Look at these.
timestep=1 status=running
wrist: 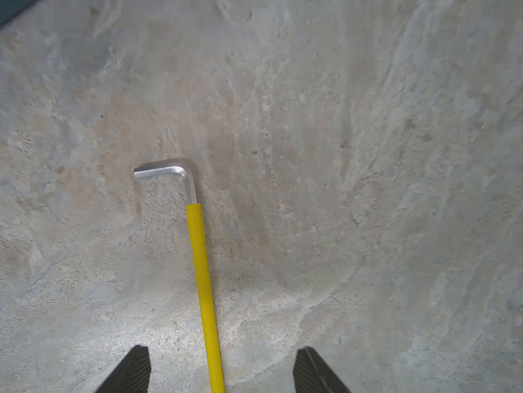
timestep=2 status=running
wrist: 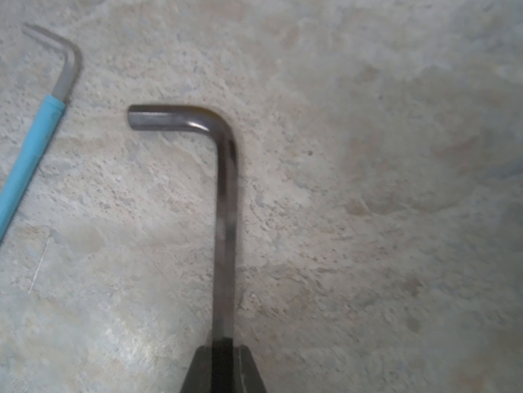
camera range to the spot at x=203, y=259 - 10 cm
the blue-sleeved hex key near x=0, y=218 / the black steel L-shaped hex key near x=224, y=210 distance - 9 cm
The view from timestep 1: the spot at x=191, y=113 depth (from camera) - 16 cm
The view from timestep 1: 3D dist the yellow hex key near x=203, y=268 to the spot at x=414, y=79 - 17 cm
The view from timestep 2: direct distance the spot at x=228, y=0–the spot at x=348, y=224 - 10 cm
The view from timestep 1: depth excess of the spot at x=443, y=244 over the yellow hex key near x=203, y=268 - 3 cm
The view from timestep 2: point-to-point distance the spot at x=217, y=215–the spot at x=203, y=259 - 2 cm
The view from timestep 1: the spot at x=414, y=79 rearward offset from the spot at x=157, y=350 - 3 cm
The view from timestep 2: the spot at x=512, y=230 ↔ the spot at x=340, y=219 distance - 6 cm
